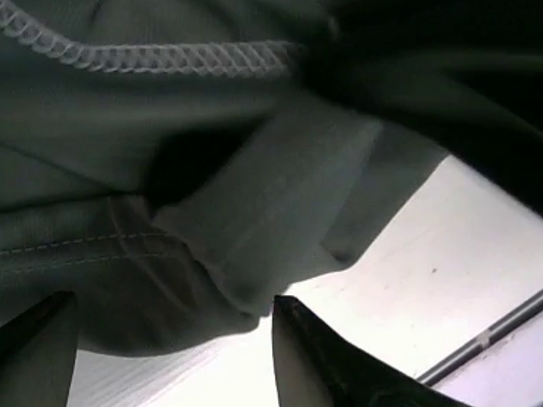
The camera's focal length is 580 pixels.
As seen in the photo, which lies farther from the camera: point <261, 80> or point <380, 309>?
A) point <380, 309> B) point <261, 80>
A)
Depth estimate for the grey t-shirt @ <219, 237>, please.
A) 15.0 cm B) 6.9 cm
A)
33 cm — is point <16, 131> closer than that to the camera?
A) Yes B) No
A)
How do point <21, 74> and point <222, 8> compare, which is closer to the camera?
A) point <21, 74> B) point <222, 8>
A)
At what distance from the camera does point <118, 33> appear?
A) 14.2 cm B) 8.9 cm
A)
